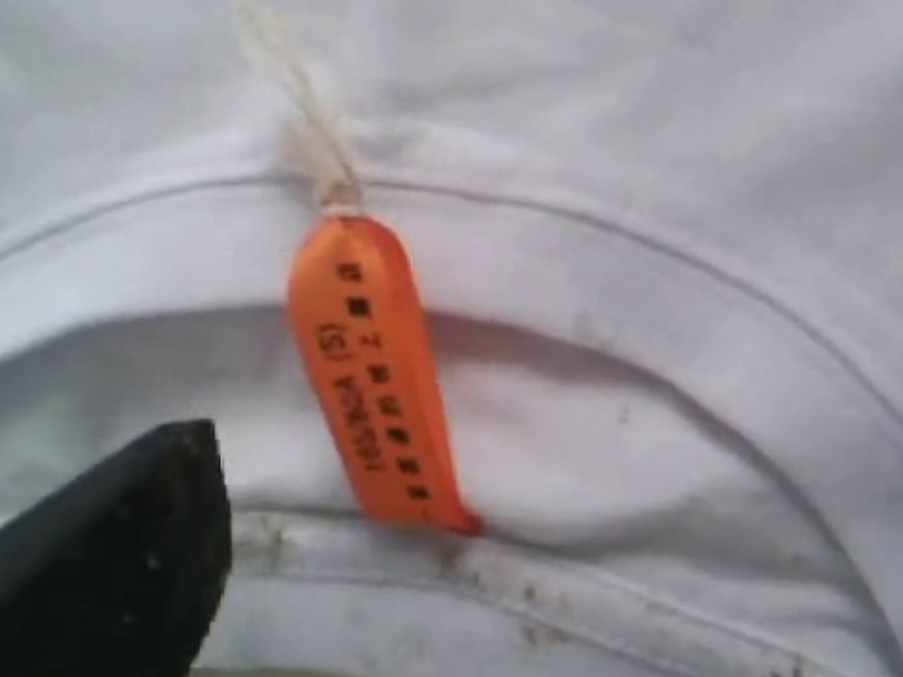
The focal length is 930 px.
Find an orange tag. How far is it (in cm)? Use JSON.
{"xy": [356, 309], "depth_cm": 12.2}
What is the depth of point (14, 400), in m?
0.14
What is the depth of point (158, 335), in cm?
14.0
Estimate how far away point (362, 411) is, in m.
0.13
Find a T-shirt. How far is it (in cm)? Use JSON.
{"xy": [774, 134], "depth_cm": 13.2}
